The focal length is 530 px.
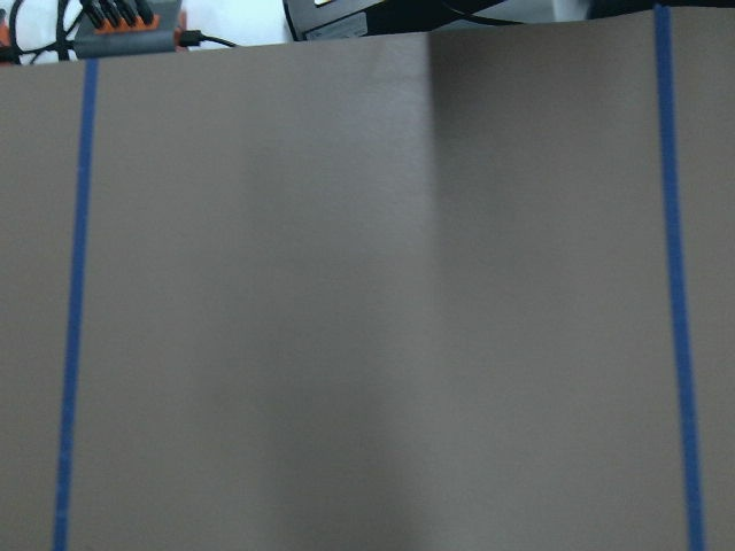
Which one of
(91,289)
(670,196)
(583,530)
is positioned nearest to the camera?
(583,530)

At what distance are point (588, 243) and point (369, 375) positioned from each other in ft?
0.542

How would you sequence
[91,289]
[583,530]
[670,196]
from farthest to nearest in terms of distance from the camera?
[91,289] > [670,196] > [583,530]

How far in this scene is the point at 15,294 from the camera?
1.210 ft

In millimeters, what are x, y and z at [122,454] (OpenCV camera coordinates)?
(-162, 119, 349)

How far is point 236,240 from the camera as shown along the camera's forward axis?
1.186 feet

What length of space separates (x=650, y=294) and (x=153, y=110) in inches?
14.12

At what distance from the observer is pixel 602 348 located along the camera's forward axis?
13.16 inches

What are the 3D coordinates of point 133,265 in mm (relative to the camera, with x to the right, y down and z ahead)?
(-162, -6, 365)

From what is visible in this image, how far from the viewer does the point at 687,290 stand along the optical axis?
335 millimetres

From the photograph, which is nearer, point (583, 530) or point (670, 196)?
point (583, 530)

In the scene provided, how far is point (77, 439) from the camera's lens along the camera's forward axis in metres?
0.353

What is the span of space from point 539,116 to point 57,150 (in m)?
0.338

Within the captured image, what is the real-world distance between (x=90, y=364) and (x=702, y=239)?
0.410 meters

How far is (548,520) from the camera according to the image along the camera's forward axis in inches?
12.76

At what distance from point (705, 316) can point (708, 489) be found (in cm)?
10.5

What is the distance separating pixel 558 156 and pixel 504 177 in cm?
3.8

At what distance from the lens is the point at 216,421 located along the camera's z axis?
34.7 centimetres

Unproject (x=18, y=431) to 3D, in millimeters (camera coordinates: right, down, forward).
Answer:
(-236, 106, 357)

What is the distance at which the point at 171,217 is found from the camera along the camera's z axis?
36.7 centimetres

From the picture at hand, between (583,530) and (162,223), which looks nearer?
(583,530)

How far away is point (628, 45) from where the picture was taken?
1.173 feet
